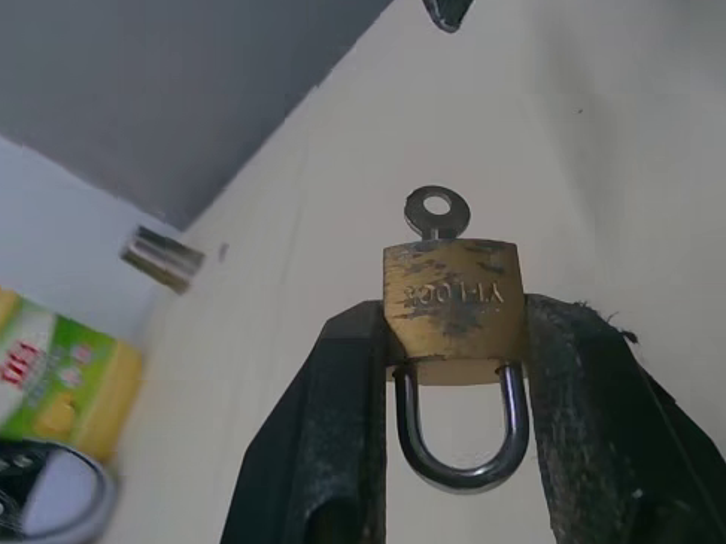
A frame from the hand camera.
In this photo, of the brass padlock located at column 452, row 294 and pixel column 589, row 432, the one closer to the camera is pixel column 589, row 432.
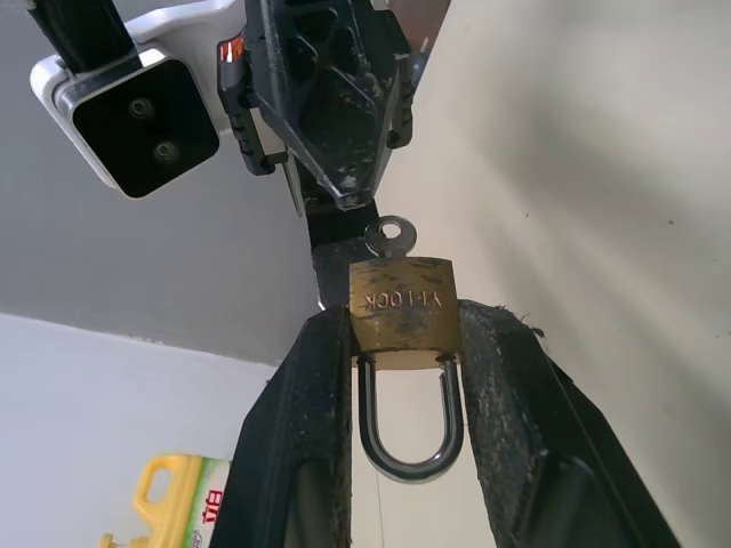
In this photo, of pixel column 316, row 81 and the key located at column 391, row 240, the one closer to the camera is pixel column 316, row 81.
